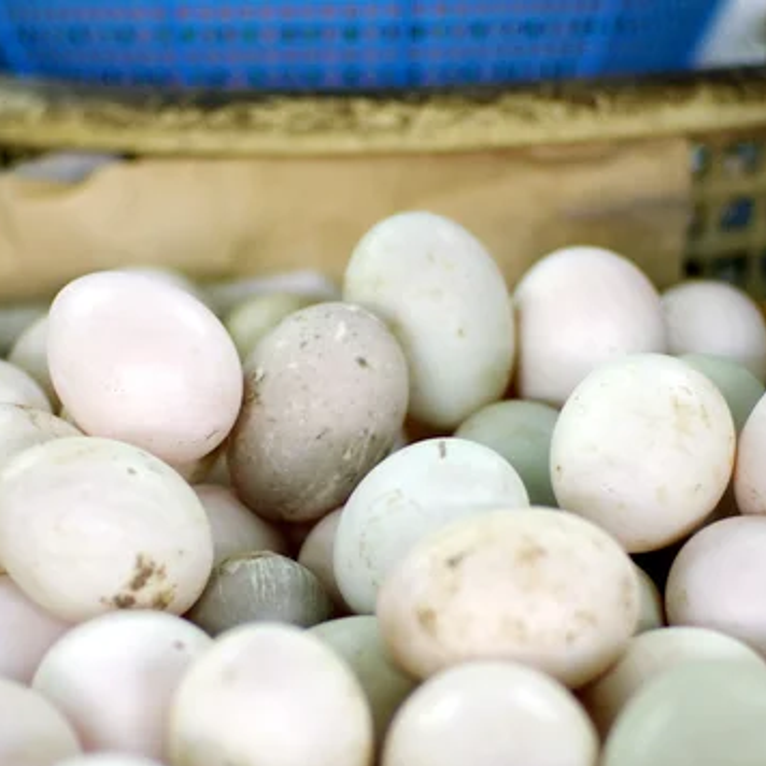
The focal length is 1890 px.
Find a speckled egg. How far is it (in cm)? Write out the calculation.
Position in the image: (513, 597)
Opposite edges: (379, 601), (637, 590)
Size in the image = sqrt((637 - 379)^2 + (601 - 590)^2) = 258 px
Actual size: about 6.4 cm
Distance from the camera = focal length * actual size / size in the image = 1890 * 6.4 / 258 = 46.9 cm
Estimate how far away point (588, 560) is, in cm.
47.3
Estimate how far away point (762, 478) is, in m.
0.543
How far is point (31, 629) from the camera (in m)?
0.517
